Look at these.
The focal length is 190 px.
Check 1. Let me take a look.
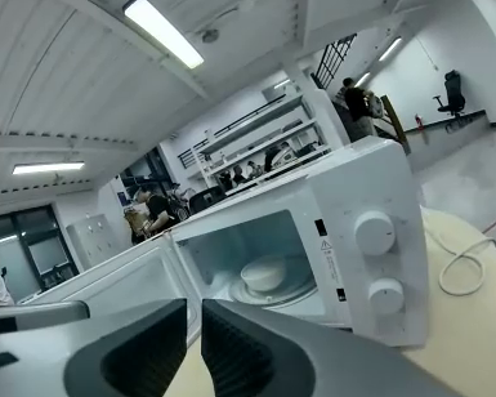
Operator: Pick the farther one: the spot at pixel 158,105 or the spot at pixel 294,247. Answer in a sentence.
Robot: The spot at pixel 158,105 is more distant.
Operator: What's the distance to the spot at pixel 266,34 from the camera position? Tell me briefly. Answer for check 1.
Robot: Around 2.51 meters.
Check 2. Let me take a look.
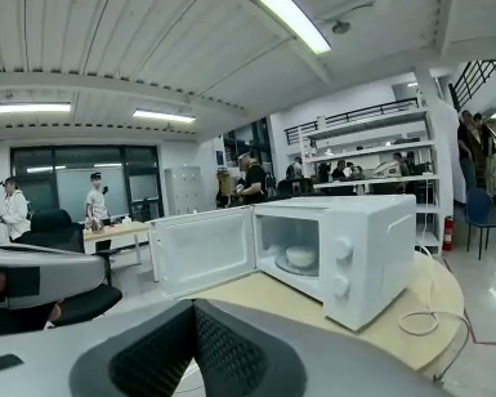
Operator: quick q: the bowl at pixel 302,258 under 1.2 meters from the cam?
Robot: Yes
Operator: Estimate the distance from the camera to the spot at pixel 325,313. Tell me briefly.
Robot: Somewhere near 0.42 meters.
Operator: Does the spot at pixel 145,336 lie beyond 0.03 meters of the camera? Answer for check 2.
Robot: Yes
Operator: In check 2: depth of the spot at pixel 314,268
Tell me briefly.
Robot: Somewhere near 0.61 meters.
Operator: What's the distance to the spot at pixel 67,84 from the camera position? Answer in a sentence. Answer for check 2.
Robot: It's about 1.61 meters away.
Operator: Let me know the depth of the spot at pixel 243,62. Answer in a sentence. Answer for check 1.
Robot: I'd estimate 2.99 meters.
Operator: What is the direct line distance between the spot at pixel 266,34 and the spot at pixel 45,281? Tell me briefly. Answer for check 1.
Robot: Roughly 6.00 meters in a straight line.
